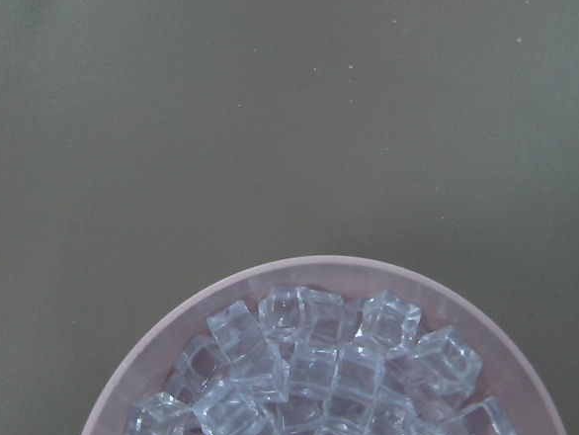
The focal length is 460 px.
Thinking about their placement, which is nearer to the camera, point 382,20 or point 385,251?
point 385,251

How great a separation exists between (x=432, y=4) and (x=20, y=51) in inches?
11.24

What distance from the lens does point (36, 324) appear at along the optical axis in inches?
10.63

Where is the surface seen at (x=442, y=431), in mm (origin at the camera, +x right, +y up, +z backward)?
(73, -103, -219)

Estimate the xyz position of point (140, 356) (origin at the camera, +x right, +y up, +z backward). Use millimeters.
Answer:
(-59, -55, -183)

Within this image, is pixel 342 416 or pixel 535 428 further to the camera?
pixel 342 416

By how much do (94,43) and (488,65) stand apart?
0.893 ft

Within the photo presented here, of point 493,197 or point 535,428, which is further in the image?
point 493,197

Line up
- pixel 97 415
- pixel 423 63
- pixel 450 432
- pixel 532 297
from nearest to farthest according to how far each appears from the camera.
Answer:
pixel 97 415 → pixel 450 432 → pixel 532 297 → pixel 423 63

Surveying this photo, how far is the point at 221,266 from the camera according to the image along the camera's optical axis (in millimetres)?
285

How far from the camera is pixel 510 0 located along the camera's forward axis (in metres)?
0.338

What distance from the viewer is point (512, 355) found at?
0.190 meters

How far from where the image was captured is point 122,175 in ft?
0.956

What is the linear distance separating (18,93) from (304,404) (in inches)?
10.27

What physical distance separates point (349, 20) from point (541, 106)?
149 mm

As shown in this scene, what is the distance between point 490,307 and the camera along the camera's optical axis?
0.955ft

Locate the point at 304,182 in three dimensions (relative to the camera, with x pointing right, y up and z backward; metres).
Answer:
(0.010, 0.023, -0.299)

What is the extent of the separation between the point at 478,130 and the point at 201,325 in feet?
0.750

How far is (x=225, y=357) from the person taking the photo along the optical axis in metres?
0.215

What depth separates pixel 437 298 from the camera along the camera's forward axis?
197 millimetres

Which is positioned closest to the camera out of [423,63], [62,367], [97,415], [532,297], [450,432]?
[97,415]

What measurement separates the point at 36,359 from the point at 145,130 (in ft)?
0.500

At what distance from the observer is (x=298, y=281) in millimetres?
206
